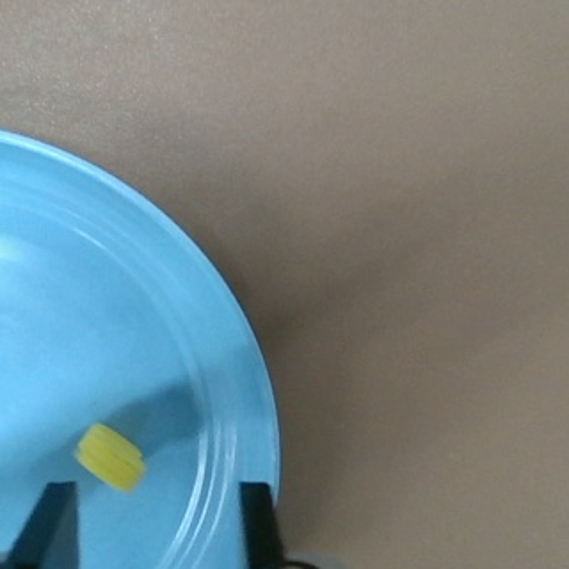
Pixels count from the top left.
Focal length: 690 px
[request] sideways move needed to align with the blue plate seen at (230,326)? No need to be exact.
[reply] Something like 0.02 m right.
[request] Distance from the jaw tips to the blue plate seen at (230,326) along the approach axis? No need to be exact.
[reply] Approx. 0.04 m.
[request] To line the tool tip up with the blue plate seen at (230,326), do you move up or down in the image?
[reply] Should be up.
